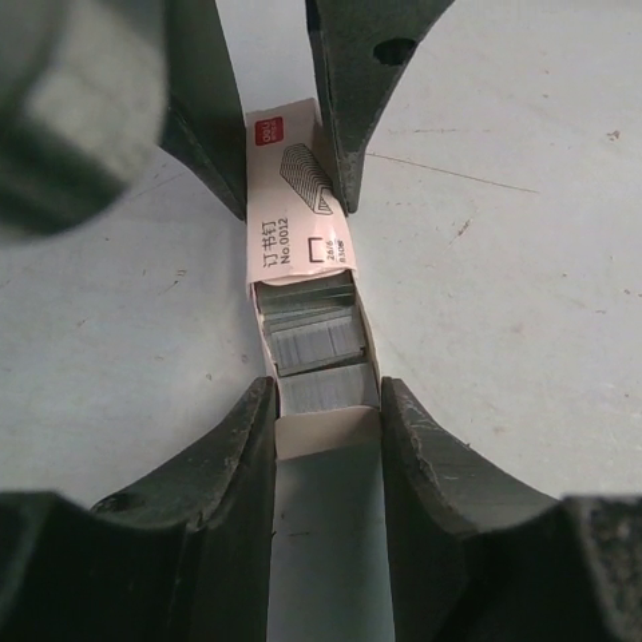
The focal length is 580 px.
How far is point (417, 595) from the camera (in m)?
0.07
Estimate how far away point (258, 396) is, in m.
0.13
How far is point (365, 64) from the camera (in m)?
0.10
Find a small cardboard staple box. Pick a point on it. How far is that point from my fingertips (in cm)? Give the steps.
Where the fingertips would meet: pixel (331, 391), depth ≈ 14.9 cm
Small cardboard staple box: pixel (300, 248), depth ≈ 15.1 cm
Forward = object depth − fingertip depth = 15.1 − 14.9 = 0.2 cm
Right of the fingertips ≈ -0.8 cm
Down from the fingertips ≈ -3.7 cm
Total distance = √(forward² + right² + down²) = √(0.2² + (-0.8)² + (-3.7)²) = 3.8 cm
